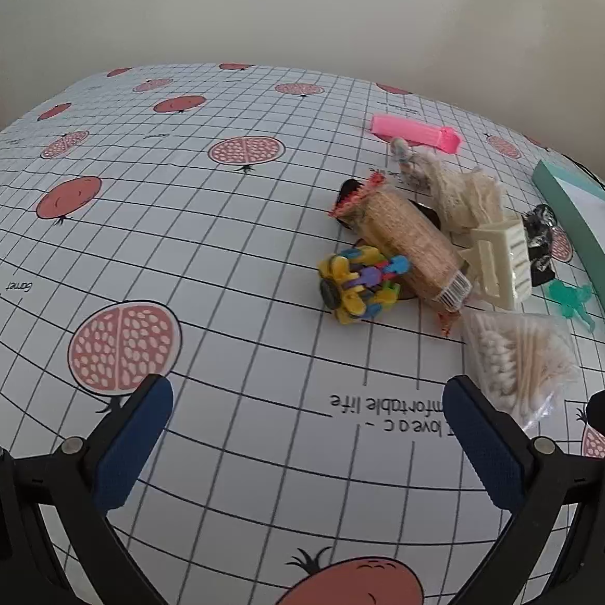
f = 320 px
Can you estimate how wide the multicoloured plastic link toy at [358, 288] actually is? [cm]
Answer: Roughly 4.5 centimetres.
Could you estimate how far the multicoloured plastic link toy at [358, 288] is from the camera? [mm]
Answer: Roughly 150 millimetres.
